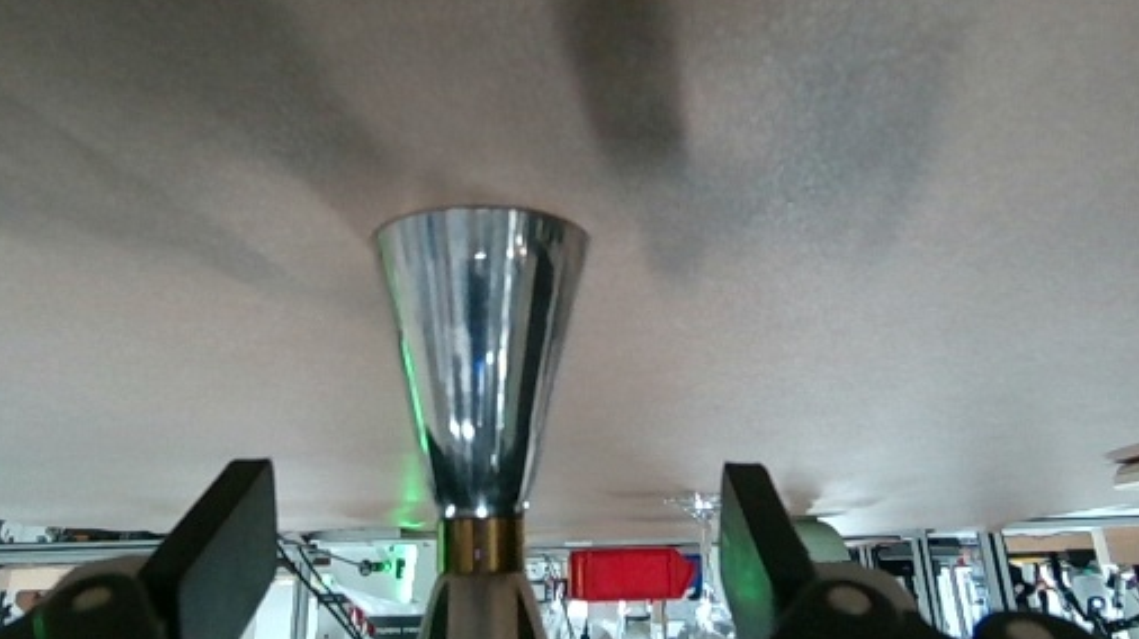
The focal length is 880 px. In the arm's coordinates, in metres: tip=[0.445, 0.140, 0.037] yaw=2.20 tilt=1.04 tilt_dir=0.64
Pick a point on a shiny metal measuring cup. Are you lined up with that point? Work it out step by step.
Shiny metal measuring cup: pixel (480, 354)
Going straight down, the gripper lands at: (492, 284)
Gap right in the image ~ -0.001 m
Gap up in the image ~ 0.026 m, after correcting for the viewing angle (in raw pixels, the point is below the landing spot)
Image right, in the arm's axes = (cos(yaw), sin(yaw)) = (cos(2.20), sin(2.20)) = (-0.589, 0.808)
Image up, in the arm's axes = (-sin(yaw), cos(yaw)) = (-0.808, -0.589)
Move = gap right * image right + gap up * image up = -0.001 * (-0.589, 0.808) + 0.026 * (-0.808, -0.589) = (-0.020, -0.016) m
Target = tip + move = (0.445, 0.140) + (-0.020, -0.016) = (0.425, 0.124) m
Length of the move = sqrt((-0.020)**2 + (-0.016)**2) = 0.026 m
Lined up (within 0.02 m)? 0.026 >= 0.02, so no
